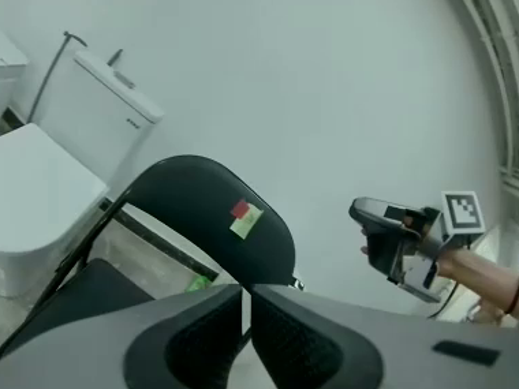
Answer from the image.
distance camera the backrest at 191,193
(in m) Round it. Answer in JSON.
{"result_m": 0.45}

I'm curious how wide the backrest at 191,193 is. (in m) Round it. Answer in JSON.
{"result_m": 0.18}

